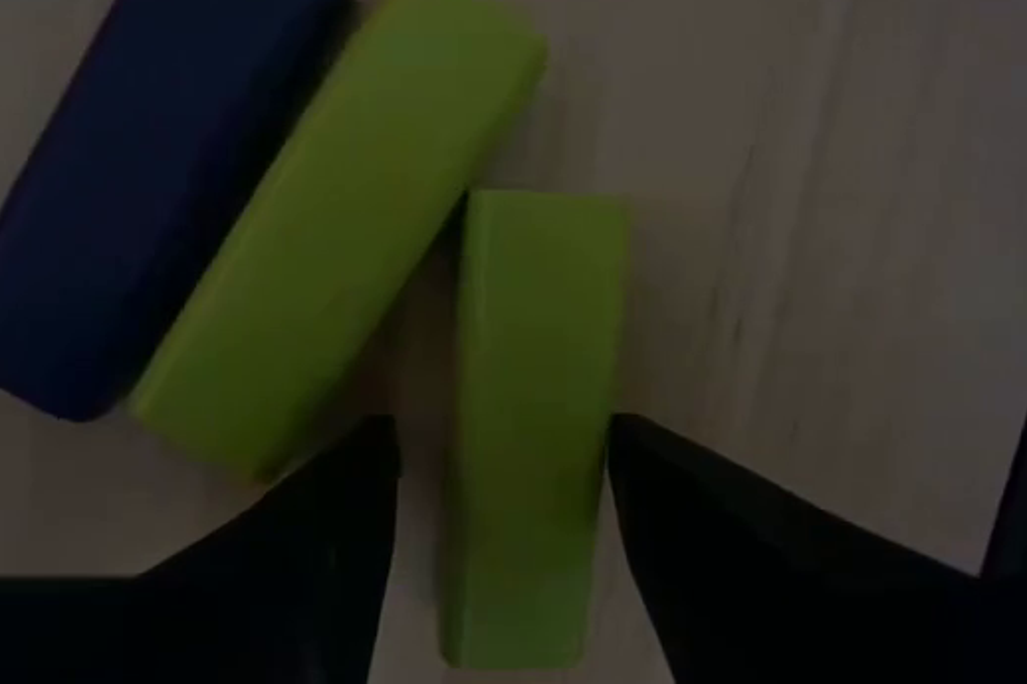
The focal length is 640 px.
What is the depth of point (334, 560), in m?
0.07
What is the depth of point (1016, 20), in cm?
11.7
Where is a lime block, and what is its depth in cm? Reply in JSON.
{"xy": [534, 407], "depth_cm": 9.3}
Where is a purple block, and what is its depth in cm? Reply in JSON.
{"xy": [133, 177], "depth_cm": 8.5}
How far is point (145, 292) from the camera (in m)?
0.09
